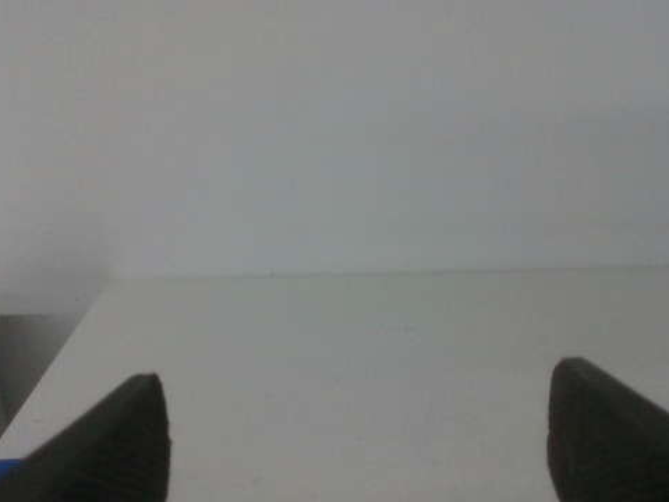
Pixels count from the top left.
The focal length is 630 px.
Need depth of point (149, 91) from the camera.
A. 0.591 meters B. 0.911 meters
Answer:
A
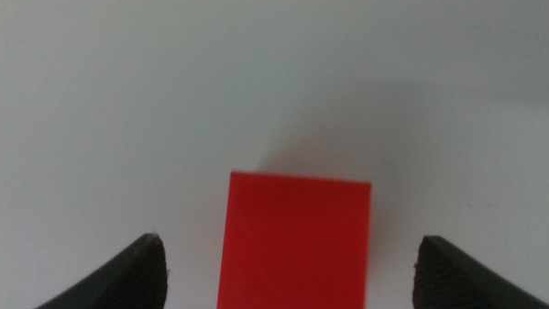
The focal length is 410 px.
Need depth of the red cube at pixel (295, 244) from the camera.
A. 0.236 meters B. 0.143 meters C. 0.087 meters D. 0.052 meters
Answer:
B
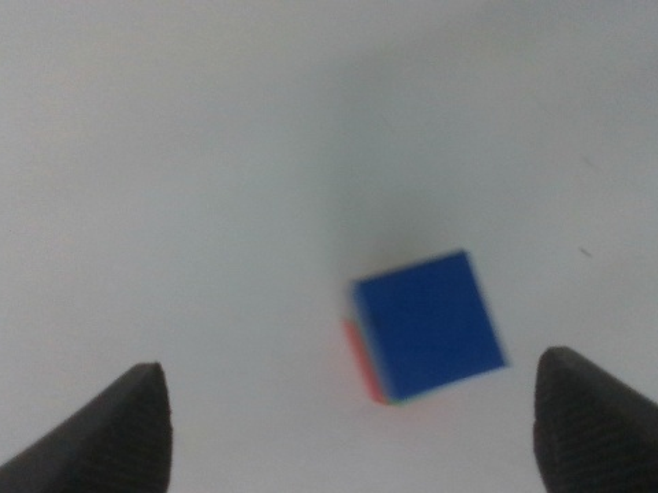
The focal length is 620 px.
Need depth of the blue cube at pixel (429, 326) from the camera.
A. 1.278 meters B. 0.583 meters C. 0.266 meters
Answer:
C
